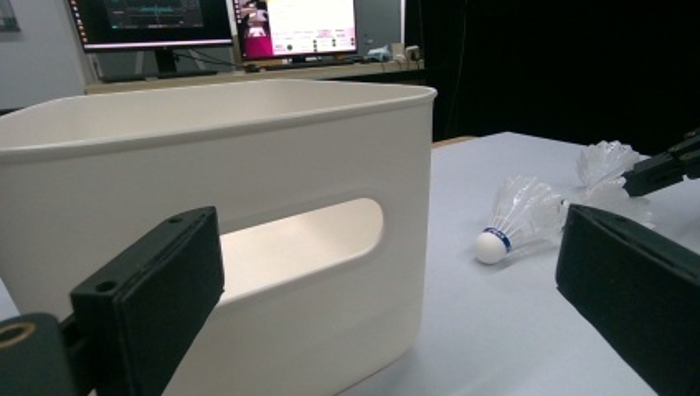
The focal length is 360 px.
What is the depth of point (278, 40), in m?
1.750
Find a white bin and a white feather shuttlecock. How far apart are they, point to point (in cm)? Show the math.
White bin: pixel (276, 149), depth ≈ 11.9 cm
White feather shuttlecock: pixel (529, 215), depth ≈ 29.3 cm
Gap in the image plane ≈ 17.4 cm
Depth gap = 29.3 − 11.9 = 17.4 cm
Total distance = √(gap in the image plane² + depth gap²) = √(17.4² + 17.4²) = 24.6 cm
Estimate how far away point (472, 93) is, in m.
1.474
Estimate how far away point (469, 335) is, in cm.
22.1
